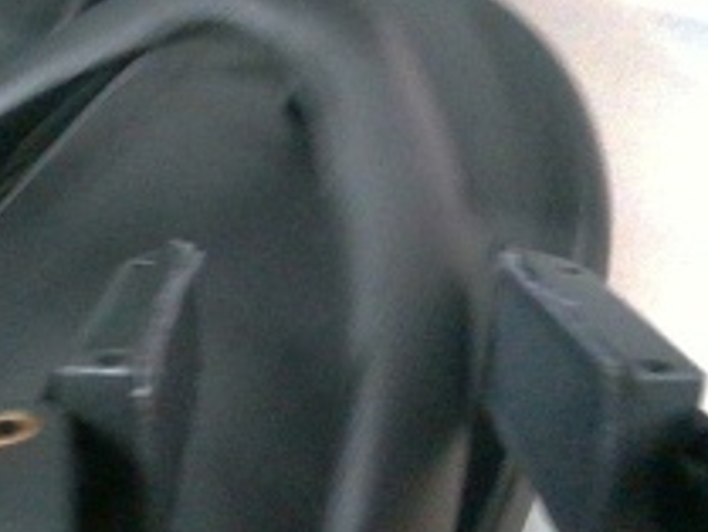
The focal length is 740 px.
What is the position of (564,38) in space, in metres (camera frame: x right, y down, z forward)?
(0.068, -0.075, 0.252)

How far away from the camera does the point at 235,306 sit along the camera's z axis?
166 mm

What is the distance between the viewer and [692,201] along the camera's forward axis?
21.3 centimetres

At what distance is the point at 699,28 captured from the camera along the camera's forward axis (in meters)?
0.267

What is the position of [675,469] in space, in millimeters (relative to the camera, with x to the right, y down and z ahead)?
(30, 19, 73)

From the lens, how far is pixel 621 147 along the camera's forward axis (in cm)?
22.3

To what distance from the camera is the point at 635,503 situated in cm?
7.4

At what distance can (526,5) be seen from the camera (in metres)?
0.261

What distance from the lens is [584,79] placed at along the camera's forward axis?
240 millimetres

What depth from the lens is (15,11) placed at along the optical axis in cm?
17.2

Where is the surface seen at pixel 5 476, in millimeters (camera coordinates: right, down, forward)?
(-29, 17, 58)

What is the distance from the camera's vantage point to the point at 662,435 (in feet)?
0.238
